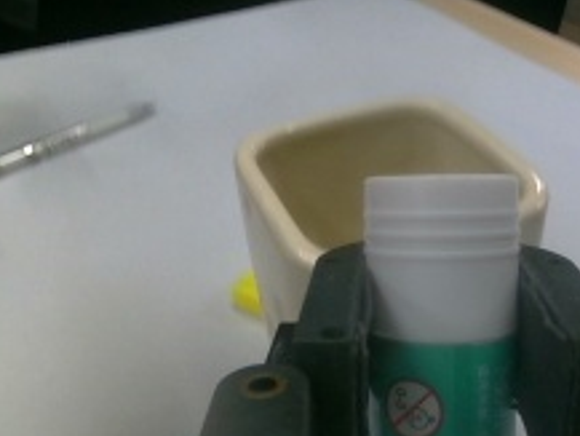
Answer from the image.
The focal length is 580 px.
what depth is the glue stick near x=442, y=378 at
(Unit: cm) ~8.6 centimeters.
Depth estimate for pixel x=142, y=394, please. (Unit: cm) ~25.2 centimeters.
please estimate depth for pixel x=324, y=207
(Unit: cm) ~22.1 centimeters.
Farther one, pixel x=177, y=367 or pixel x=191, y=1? Pixel x=191, y=1.
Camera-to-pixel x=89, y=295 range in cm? ~30.7 centimeters.
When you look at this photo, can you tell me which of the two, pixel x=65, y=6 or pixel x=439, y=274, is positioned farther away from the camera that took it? Pixel x=65, y=6.
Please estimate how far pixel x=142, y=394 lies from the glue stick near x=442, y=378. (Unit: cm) ~19.3 centimeters.
